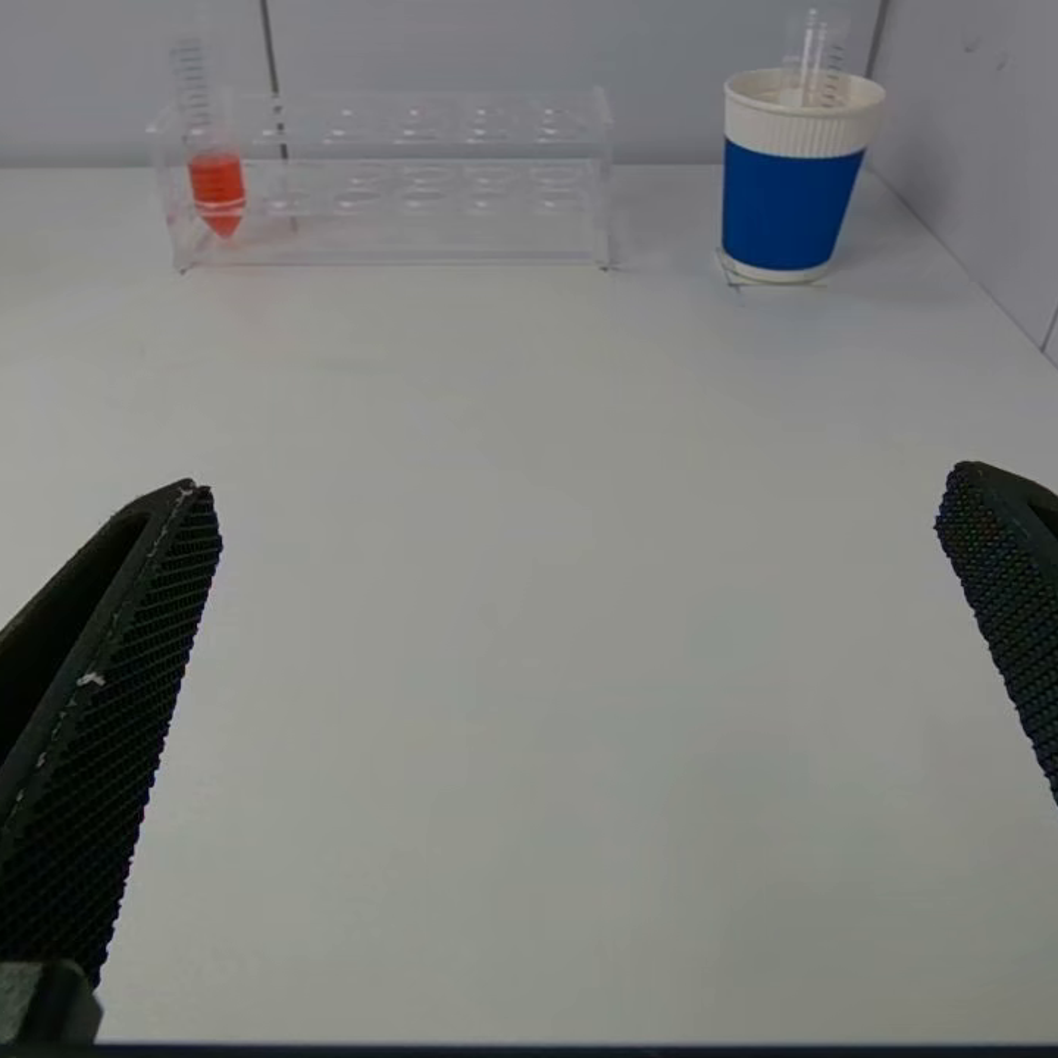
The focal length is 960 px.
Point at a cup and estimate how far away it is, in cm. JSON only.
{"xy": [795, 144], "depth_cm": 44.9}
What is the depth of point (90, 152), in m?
0.661
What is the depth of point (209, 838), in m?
0.246
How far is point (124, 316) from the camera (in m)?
0.477
